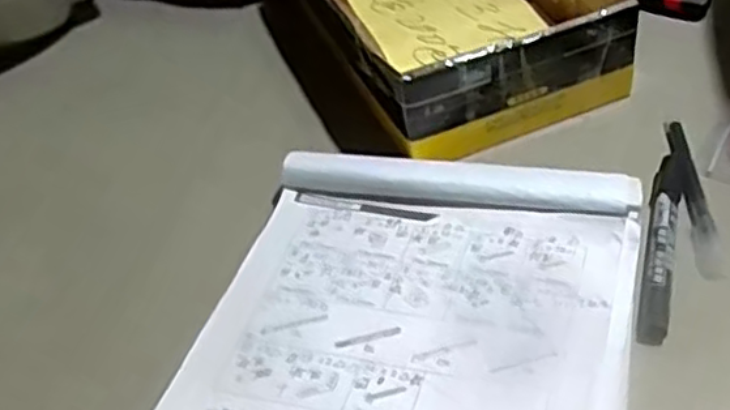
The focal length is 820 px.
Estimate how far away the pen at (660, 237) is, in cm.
47.6
